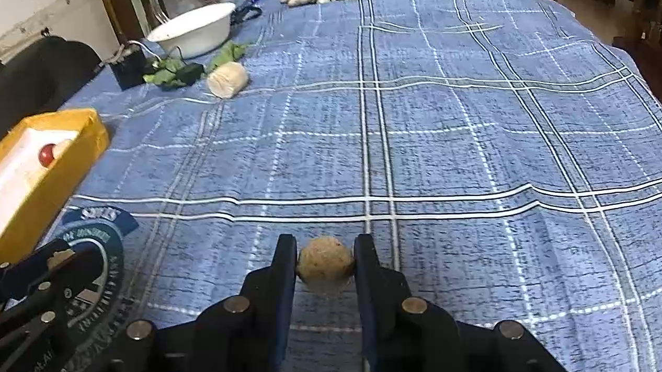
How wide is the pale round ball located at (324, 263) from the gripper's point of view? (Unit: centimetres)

It measures about 2.1 cm.

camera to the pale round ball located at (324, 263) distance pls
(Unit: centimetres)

It's 11.0 cm away.

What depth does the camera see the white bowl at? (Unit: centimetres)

About 41.3 cm from the camera.

